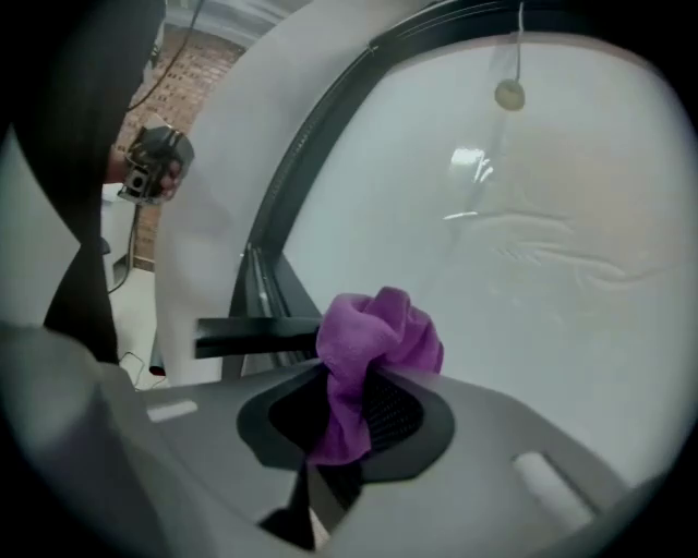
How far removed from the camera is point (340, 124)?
1.185 feet

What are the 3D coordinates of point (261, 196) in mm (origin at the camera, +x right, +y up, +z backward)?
(-271, 244, -436)

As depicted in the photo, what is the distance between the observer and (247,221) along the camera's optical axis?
449 millimetres

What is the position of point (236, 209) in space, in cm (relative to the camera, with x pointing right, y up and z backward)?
(-34.6, 20.3, -42.0)

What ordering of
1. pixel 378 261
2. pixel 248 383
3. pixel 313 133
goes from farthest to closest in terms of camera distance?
pixel 313 133
pixel 378 261
pixel 248 383

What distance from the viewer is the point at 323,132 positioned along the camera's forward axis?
0.358m

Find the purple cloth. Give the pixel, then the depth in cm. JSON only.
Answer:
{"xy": [371, 348], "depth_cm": 8.9}

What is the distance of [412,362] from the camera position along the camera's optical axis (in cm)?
9.9

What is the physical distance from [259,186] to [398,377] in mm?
558

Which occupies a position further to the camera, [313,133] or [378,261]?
[313,133]

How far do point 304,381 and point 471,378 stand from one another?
0.144 m

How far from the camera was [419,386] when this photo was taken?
0.199ft

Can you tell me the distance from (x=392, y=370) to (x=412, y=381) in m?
0.017

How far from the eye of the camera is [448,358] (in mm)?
135

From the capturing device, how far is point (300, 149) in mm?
370

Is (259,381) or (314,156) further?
(314,156)

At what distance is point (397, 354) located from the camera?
9.8 centimetres

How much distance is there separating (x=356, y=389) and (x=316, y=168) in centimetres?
49.0
